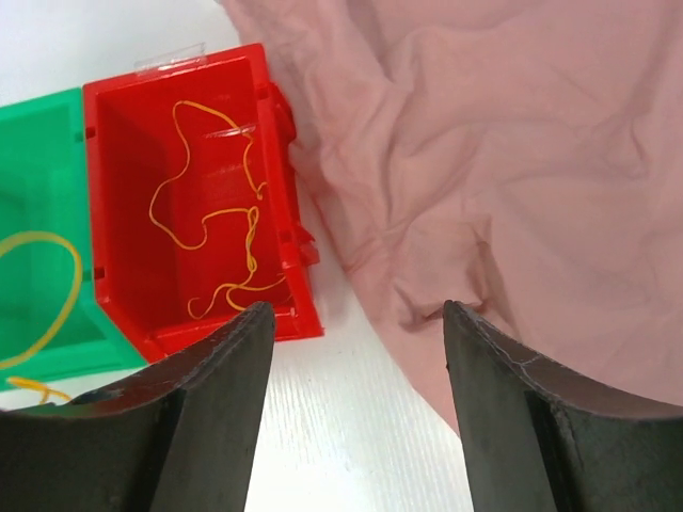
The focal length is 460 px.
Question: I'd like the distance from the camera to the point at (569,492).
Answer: 6.1cm

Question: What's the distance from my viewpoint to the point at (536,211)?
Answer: 27.8cm

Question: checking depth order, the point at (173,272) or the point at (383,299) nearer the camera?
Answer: The point at (383,299)

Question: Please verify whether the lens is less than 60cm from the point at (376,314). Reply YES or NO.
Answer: YES

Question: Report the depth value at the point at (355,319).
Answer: 32.3cm

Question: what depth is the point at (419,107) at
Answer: 31.3cm

